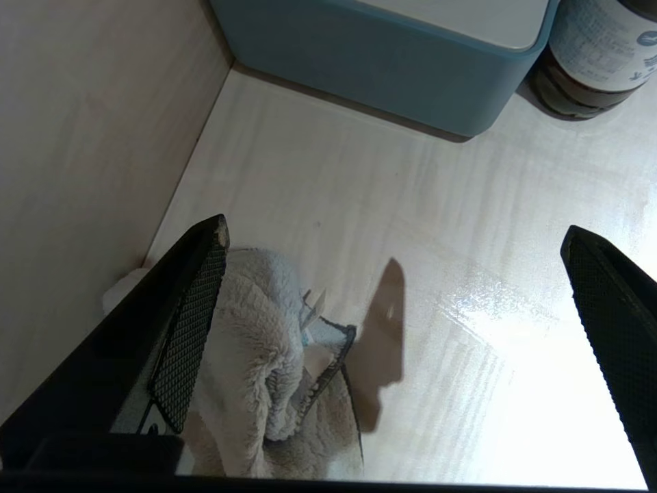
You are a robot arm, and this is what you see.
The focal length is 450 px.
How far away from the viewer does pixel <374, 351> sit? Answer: 24.4cm.
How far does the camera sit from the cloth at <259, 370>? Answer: 14.8cm.
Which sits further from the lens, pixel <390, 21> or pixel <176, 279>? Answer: Pixel <390, 21>.
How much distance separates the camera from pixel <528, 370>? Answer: 23.9cm.
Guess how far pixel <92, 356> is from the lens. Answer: 7.9cm.
